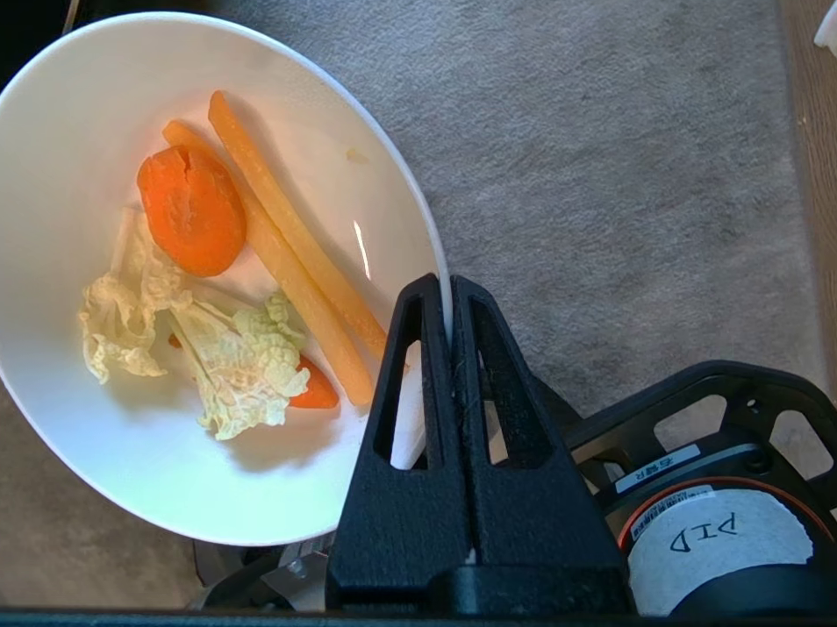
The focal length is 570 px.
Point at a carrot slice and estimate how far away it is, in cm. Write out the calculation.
Position in the image: (192, 210)
Edges: (172, 145), (215, 275)
Apparent size = √((215 - 172)² + (275 - 145)²) = 137 px
Physical size ≈ 3.6 cm
Distance from the camera = focal length · physical size / apparent size = 570 · 3.6 / 137 = 15.0 cm
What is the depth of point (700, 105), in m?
0.67
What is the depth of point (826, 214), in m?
0.68
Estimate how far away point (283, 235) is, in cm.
15.0
